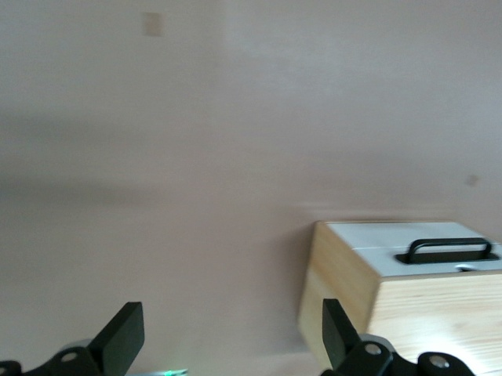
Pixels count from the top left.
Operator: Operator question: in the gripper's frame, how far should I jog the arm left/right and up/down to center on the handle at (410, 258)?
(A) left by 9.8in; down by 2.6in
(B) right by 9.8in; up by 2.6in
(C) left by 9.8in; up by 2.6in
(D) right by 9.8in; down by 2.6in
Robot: D
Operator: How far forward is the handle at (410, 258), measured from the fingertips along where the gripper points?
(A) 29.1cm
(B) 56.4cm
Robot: A
